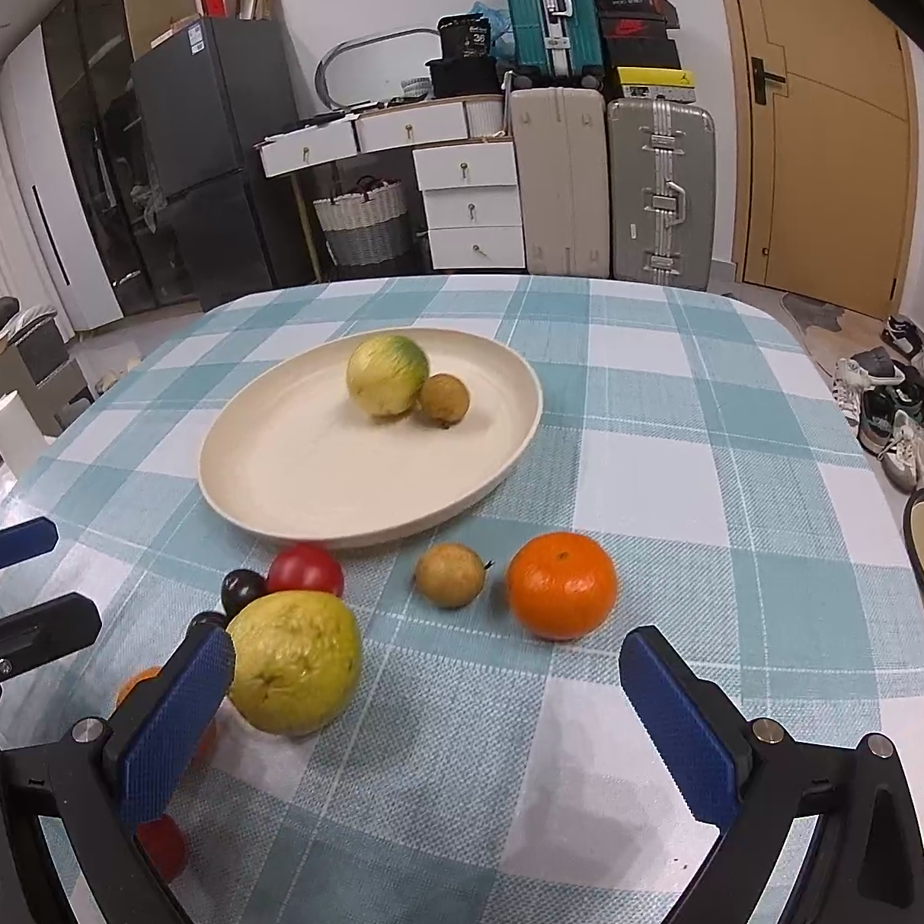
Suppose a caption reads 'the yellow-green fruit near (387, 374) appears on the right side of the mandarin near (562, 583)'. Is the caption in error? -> Yes.
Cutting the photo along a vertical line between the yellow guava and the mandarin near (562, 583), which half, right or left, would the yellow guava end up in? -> Left.
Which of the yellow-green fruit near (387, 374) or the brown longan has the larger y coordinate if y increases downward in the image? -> The brown longan.
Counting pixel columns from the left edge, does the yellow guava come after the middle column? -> No.
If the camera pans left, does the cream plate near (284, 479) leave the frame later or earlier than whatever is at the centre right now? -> Later.
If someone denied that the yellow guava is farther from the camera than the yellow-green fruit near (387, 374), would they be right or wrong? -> Right.
